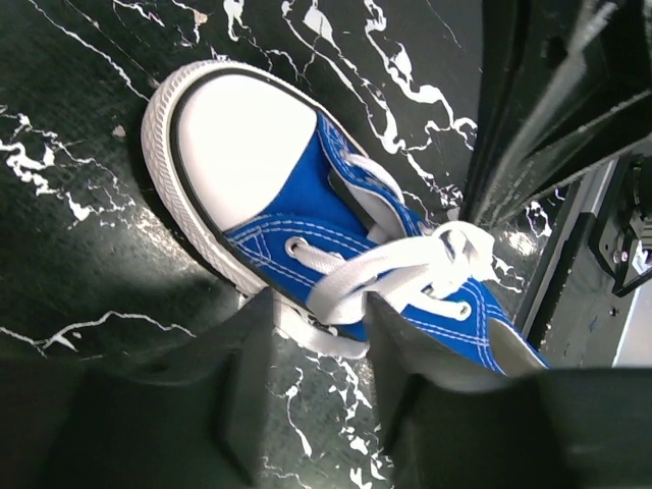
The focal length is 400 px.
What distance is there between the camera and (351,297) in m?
0.15

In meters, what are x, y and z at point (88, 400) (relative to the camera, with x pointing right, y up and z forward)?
(-0.023, -0.015, 0.038)

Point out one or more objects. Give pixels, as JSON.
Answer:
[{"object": "lace", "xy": [392, 267]}]

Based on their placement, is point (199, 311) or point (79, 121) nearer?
point (79, 121)

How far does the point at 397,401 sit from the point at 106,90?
16.6 cm

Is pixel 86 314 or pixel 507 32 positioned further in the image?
pixel 86 314

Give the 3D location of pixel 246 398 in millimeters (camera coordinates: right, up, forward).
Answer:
(-19, -35, 92)

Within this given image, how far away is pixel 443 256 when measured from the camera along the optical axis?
0.16 meters

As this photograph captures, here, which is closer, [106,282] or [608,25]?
[608,25]

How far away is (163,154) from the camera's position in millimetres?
145

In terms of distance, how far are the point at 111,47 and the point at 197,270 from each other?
10.1 centimetres

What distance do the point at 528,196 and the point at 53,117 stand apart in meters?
0.20

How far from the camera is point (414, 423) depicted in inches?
2.47

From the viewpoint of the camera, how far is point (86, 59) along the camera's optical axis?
15.9 centimetres

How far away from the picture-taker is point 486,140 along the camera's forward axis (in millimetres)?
155

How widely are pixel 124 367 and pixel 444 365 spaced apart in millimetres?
144

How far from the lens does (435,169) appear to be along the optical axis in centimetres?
26.5

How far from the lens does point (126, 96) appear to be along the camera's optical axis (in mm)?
167
